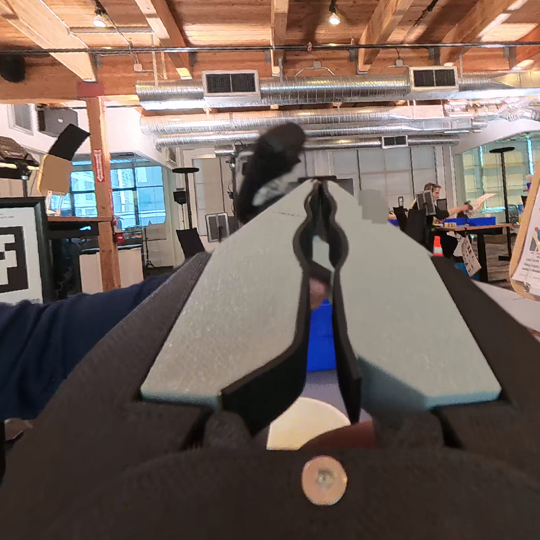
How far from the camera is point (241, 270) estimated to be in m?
0.093

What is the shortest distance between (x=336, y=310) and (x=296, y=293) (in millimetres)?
10

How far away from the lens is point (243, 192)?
1.150 feet

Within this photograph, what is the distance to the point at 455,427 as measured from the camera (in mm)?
60

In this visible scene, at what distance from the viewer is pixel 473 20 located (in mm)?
4013

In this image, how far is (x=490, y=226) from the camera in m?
4.266

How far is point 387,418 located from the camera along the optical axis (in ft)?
0.240

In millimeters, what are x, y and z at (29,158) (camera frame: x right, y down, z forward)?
(-1213, -604, 2095)

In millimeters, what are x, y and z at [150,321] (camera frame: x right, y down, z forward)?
(-23, 9, 83)

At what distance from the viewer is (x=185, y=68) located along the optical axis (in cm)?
482.5

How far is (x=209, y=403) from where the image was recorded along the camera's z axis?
0.225 feet

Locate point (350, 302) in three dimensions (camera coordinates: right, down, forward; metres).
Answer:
(0.018, 0.006, 0.082)

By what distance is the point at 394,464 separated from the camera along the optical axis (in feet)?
0.176
